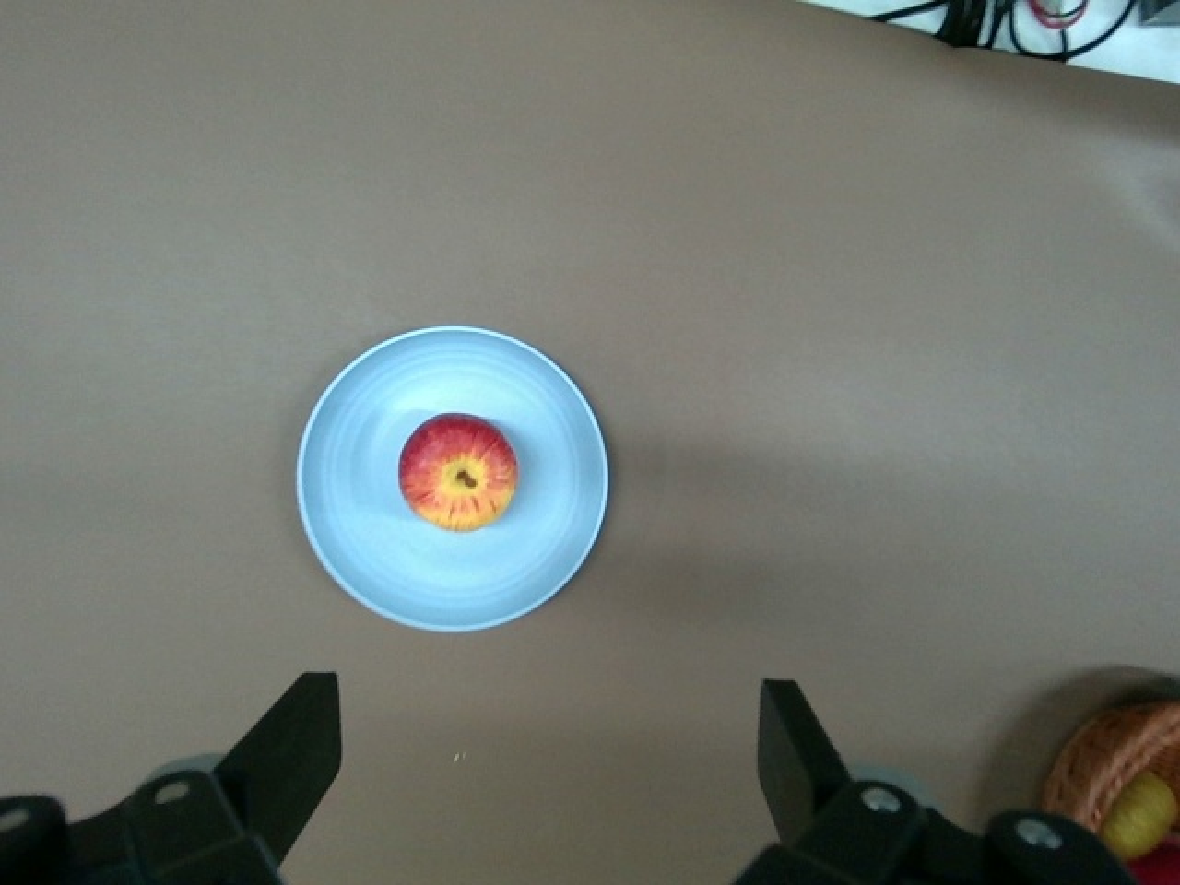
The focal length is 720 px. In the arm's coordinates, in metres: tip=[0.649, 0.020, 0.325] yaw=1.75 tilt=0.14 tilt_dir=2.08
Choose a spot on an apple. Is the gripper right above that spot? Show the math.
Apple: at (456, 465)
Spot straight below the gripper: (517, 523)
Error right in the image ~ -0.036 m
Error up in the image ~ 0.044 m
Image right, in the arm's axes = (cos(yaw), sin(yaw)) = (cos(1.75), sin(1.75)) = (-0.178, 0.984)
Image up, in the arm's axes = (-sin(yaw), cos(yaw)) = (-0.984, -0.178)
Move = error right * image right + error up * image up = -0.036 * (-0.178, 0.984) + 0.044 * (-0.984, -0.178) = (-0.037, -0.043) m
New position = tip + move = (0.649, 0.020) + (-0.037, -0.043) = (0.612, -0.023) m
Distance to move = sqrt((-0.037)**2 + (-0.043)**2) = 0.057 m
Lined up (within 0.02 m)? 0.057 >= 0.02, so no
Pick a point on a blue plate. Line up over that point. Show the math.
Blue plate: at (424, 576)
Spot straight below the gripper: (517, 523)
Error right in the image ~ -0.062 m
Error up in the image ~ -0.033 m
Image right, in the arm's axes = (cos(yaw), sin(yaw)) = (cos(1.75), sin(1.75)) = (-0.178, 0.984)
Image up, in the arm's axes = (-sin(yaw), cos(yaw)) = (-0.984, -0.178)
Move = error right * image right + error up * image up = -0.062 * (-0.178, 0.984) + (-0.033) * (-0.984, -0.178) = (0.044, -0.055) m
New position = tip + move = (0.649, 0.020) + (0.044, -0.055) = (0.693, -0.035) m
Distance to move = sqrt(0.044**2 + (-0.055)**2) = 0.070 m
Lined up to begin with (within 0.02 m)? 0.070 >= 0.02, so no
